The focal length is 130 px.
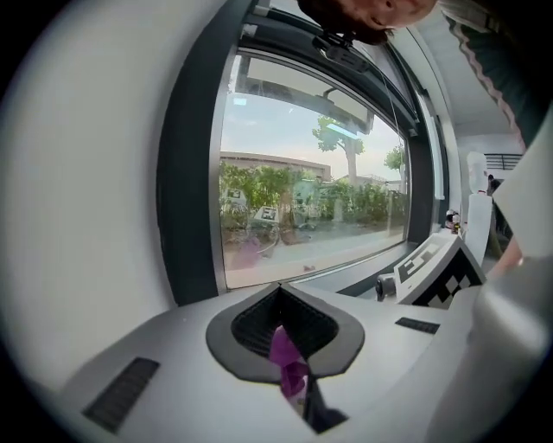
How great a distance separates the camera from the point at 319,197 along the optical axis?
309 millimetres

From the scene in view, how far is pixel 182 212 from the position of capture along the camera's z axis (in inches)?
3.41

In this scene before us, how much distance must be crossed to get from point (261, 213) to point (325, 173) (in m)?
0.192

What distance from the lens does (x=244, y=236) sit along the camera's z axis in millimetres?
251

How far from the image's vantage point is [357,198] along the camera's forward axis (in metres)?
0.362

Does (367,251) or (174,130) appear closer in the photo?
(174,130)

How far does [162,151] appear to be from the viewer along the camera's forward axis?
7.5 cm

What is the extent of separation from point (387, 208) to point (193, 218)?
24.64 inches

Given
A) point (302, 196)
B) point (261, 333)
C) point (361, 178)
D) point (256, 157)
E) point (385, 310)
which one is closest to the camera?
point (385, 310)

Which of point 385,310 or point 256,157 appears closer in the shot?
point 385,310

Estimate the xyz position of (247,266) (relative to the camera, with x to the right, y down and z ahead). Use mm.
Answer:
(-63, 96, 259)

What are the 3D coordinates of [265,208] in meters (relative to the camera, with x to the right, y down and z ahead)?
(-0.024, -0.024, 0.263)

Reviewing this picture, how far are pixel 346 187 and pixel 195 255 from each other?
38.2 cm

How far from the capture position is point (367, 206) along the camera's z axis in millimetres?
387

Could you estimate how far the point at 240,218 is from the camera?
244 mm

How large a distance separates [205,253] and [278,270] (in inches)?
8.59

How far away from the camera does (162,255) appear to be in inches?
3.24
